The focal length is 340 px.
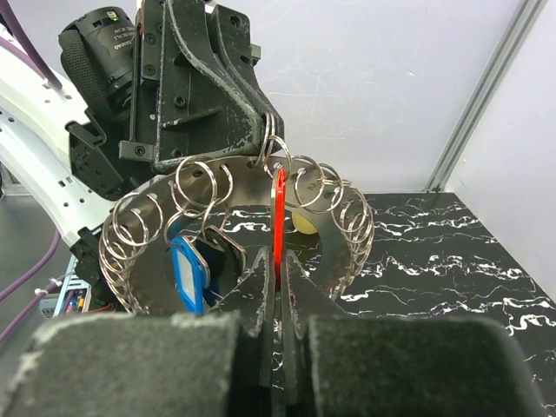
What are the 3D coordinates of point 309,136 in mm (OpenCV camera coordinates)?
(65, -172, 777)

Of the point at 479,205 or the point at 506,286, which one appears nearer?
the point at 506,286

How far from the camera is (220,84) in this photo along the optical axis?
6.04 inches

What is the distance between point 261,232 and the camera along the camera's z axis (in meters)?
0.685

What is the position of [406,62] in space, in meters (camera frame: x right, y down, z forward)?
(0.259, -0.310, 0.703)

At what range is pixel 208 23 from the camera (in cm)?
19.4

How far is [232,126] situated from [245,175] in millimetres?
24

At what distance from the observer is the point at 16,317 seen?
0.476m

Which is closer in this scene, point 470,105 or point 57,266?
point 57,266

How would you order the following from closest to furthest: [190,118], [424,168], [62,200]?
[190,118] < [62,200] < [424,168]

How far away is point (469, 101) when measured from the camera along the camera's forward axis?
789 millimetres

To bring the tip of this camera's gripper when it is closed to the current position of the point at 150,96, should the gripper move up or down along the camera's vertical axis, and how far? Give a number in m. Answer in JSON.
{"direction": "up", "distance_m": 0.087}

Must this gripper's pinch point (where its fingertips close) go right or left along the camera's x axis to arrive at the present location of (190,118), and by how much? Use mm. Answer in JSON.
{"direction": "left", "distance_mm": 45}

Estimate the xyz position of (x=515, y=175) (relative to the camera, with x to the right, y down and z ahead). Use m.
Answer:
(0.503, -0.078, 0.722)

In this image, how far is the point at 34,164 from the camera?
399 mm

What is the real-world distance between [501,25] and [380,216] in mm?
459

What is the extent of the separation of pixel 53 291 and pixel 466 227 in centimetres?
84.0

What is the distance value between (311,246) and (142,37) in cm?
53.1

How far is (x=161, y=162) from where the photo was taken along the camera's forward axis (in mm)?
180

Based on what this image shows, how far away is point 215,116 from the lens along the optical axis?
0.163 metres

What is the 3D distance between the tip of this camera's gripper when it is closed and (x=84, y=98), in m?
0.223

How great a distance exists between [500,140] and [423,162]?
184 mm

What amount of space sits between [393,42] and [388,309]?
0.514 meters

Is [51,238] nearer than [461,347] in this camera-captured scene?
No

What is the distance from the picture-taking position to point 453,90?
766mm

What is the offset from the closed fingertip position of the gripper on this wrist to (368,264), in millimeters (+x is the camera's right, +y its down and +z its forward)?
(171, 82, 508)

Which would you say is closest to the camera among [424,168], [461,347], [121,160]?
[461,347]
